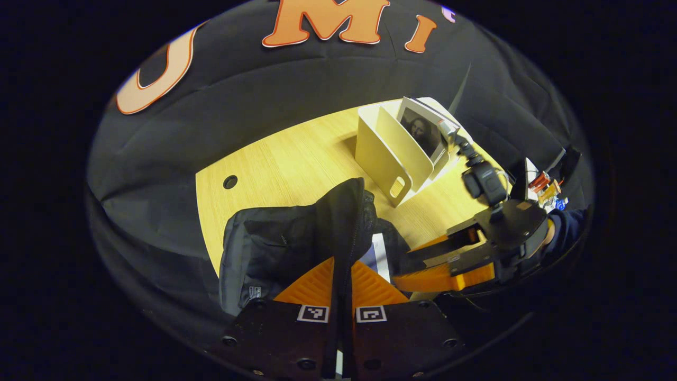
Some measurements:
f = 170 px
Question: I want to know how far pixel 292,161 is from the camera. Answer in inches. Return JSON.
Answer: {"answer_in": 18.5}

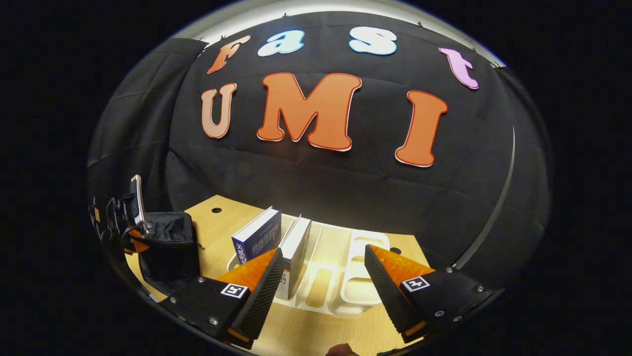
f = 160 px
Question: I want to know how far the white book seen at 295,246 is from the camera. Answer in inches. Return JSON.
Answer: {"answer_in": 10.3}

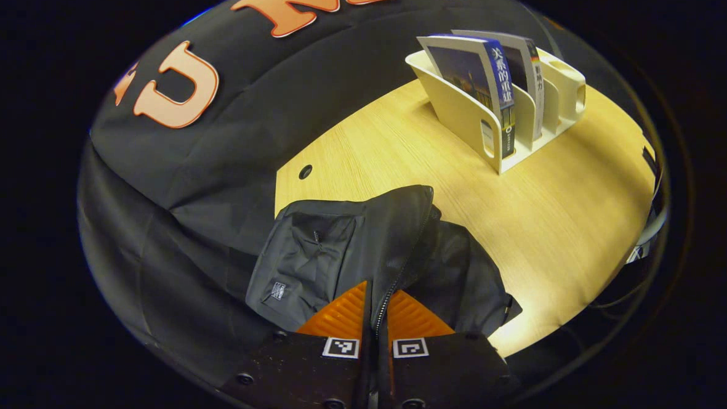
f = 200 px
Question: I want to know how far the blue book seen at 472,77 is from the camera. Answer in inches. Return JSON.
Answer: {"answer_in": 7.0}

